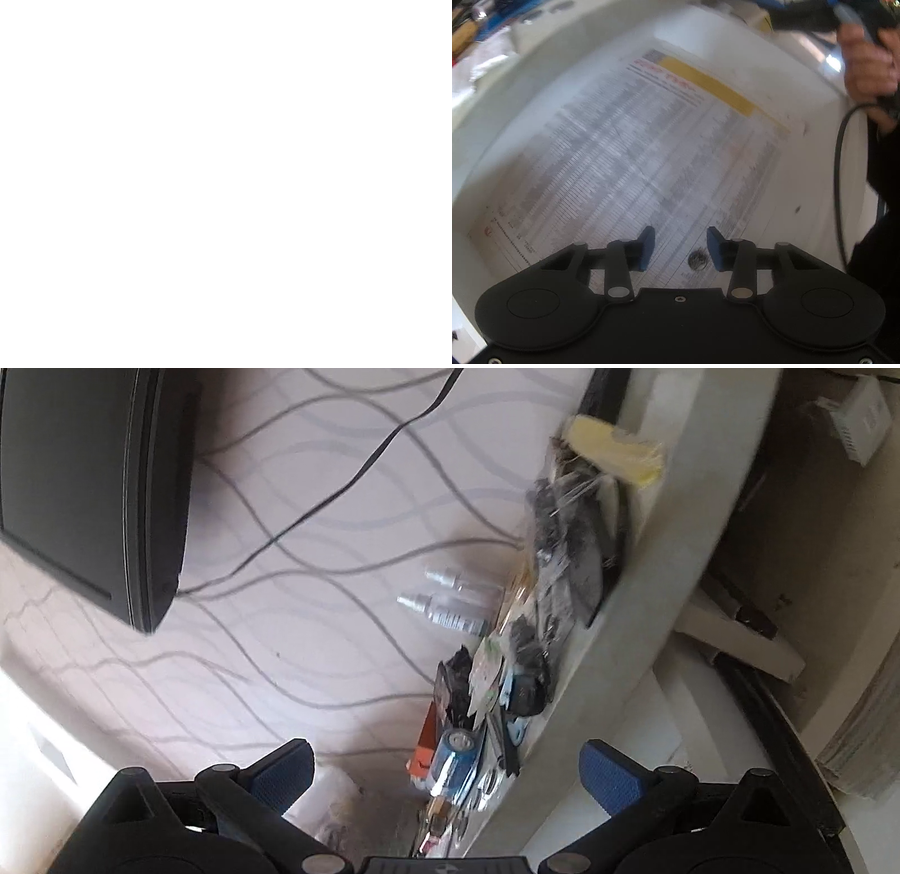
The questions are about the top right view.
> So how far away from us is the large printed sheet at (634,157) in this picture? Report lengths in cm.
21.0
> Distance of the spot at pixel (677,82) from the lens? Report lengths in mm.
249
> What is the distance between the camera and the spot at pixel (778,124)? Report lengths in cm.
24.5
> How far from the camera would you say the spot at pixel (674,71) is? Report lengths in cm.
25.5
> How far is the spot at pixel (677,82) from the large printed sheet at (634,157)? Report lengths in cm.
11.8
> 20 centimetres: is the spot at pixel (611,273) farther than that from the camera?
no
